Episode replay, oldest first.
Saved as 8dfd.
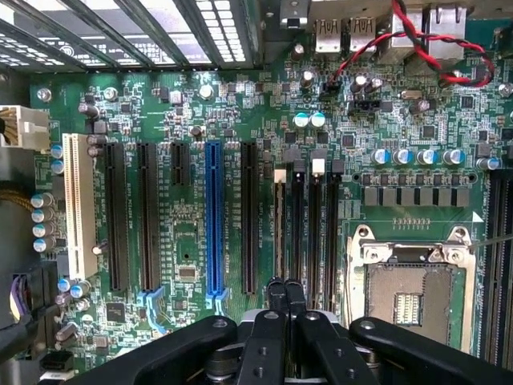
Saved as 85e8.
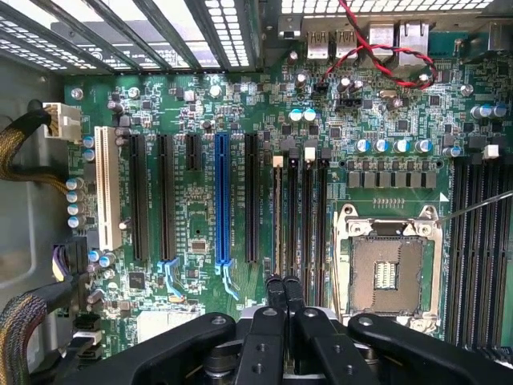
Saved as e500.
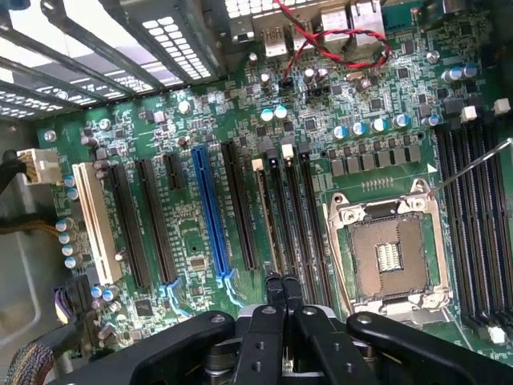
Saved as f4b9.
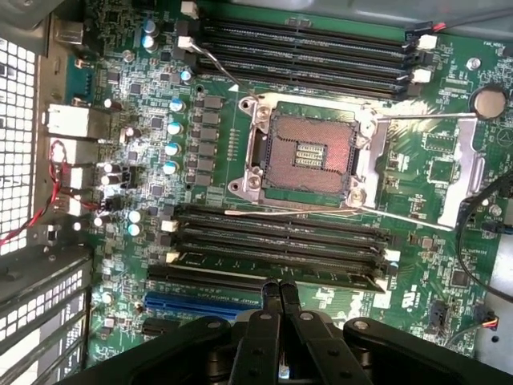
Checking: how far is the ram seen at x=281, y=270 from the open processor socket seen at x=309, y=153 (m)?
0.080

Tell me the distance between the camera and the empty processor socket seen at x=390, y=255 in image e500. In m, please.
0.221

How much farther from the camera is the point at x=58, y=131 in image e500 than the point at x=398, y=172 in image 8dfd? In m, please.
0.041

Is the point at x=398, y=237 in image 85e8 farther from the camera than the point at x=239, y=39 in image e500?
Yes.

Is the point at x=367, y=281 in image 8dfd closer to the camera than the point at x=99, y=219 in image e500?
Yes.

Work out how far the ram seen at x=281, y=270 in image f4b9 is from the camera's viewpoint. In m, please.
0.208

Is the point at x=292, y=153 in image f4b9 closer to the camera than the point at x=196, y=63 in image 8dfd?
No.

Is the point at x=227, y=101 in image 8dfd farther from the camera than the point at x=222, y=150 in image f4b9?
No.

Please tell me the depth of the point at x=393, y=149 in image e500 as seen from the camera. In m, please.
0.213

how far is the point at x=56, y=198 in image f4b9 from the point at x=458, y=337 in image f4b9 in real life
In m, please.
0.297

